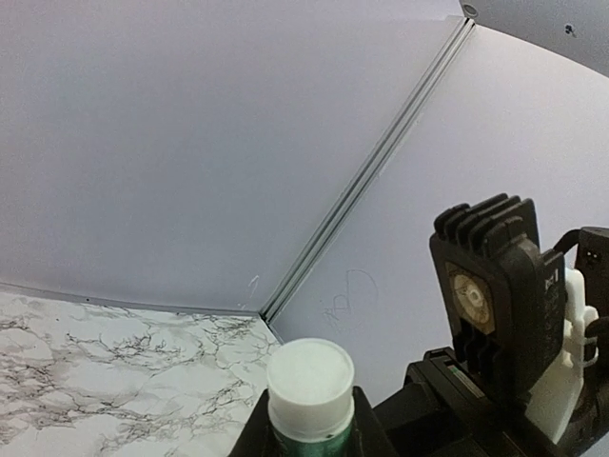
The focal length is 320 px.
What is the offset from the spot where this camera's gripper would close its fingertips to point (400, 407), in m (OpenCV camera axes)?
(0.034, 0.014, 0.017)

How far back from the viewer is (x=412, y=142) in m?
0.706

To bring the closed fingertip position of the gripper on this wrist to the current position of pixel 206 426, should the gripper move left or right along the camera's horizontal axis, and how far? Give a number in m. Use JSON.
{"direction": "left", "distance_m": 0.150}

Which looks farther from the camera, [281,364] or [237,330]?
[237,330]

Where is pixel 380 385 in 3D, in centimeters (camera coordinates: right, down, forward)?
(14.8, 31.9, 62.3)

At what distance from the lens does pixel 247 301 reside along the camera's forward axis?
0.751m

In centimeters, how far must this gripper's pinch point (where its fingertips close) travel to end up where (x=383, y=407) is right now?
3.7

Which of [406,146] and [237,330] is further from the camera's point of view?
[406,146]

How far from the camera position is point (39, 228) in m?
0.352

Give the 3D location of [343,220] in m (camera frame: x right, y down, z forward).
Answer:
(0.080, -0.035, 0.770)

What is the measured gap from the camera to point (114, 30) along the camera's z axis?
28.9cm

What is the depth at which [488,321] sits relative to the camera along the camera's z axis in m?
0.071

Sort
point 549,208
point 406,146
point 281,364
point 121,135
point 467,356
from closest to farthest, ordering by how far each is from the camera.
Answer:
point 281,364 → point 467,356 → point 121,135 → point 549,208 → point 406,146

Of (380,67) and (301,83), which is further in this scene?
(380,67)

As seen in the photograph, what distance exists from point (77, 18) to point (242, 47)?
0.238 meters

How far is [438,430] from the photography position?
0.100 m

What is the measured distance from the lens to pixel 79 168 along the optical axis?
0.358 meters

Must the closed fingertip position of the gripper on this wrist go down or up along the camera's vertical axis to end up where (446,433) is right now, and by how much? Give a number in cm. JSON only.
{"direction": "down", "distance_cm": 2.1}

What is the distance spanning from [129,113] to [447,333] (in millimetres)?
655

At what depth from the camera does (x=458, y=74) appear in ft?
2.174

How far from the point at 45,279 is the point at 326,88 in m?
0.591

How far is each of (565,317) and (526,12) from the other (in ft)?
5.412

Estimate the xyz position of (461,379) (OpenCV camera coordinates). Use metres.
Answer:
(0.066, 0.063, 0.121)

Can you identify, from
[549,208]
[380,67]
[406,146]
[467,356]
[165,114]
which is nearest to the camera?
[467,356]

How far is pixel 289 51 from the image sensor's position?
461 mm

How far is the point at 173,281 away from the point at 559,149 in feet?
2.662

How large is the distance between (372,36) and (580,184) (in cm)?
49.8
